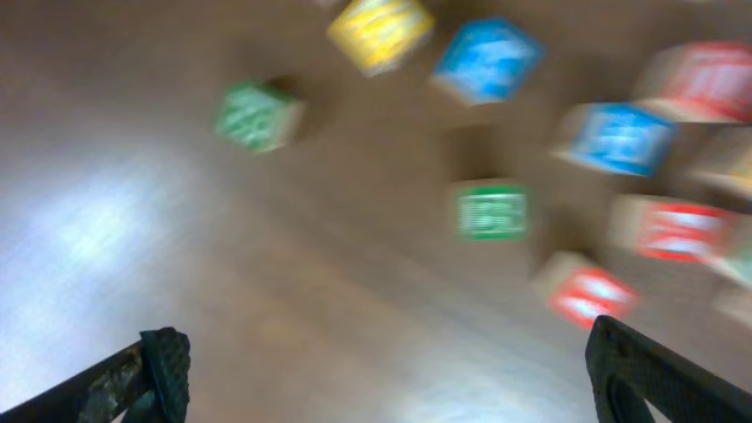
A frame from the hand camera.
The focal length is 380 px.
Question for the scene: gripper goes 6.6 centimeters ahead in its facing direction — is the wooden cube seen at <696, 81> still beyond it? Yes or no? Yes.
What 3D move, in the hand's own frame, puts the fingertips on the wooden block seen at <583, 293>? You'd move 11.7 centimeters right, 6.3 centimeters down and 10.1 centimeters forward.
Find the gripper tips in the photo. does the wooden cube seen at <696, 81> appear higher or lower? In the photo, the wooden cube seen at <696, 81> appears higher than the gripper tips.
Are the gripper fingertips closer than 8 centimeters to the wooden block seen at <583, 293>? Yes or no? No.
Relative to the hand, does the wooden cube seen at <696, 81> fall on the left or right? Going by the photo, right.
